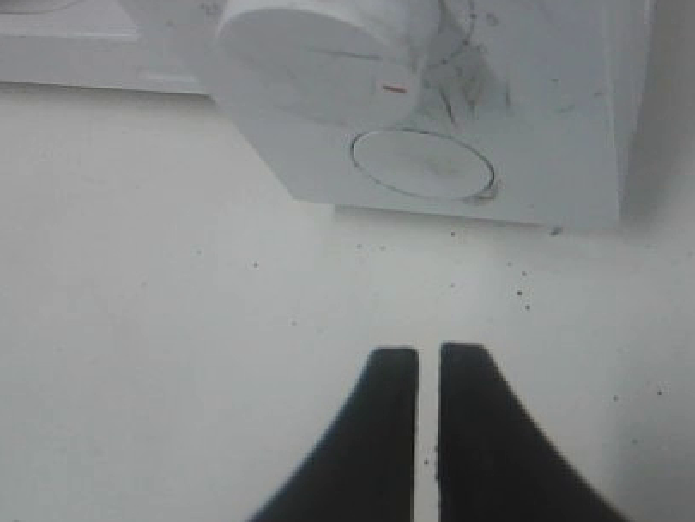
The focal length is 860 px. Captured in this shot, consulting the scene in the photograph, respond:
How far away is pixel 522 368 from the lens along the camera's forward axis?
0.733 feet

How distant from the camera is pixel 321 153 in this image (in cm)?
21.1

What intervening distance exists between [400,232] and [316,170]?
4.0cm

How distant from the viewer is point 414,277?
0.243m

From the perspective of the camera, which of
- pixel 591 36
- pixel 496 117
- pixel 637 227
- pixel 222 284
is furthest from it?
pixel 222 284

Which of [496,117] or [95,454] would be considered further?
[95,454]

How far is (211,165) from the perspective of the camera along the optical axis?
0.914 feet

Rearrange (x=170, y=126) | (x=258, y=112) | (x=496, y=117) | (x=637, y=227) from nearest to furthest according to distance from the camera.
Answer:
(x=496, y=117)
(x=258, y=112)
(x=637, y=227)
(x=170, y=126)

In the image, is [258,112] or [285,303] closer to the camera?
[258,112]

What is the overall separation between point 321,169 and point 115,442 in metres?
0.097

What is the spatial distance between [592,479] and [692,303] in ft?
0.170

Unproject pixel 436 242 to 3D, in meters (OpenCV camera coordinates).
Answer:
(0.025, -0.005, 0.244)

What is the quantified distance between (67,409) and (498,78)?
164 millimetres

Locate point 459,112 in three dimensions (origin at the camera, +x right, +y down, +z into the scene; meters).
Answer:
(0.023, -0.031, 0.176)

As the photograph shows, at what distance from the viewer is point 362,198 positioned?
0.230m

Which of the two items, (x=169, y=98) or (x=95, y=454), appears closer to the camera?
(x=95, y=454)

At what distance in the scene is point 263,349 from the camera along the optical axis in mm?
247

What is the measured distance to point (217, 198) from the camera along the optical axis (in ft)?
0.895

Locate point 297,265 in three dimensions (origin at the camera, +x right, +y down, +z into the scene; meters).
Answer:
(-0.014, 0.001, 0.255)

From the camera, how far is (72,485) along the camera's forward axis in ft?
0.816

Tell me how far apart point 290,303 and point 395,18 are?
0.424ft

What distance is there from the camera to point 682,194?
0.229 meters
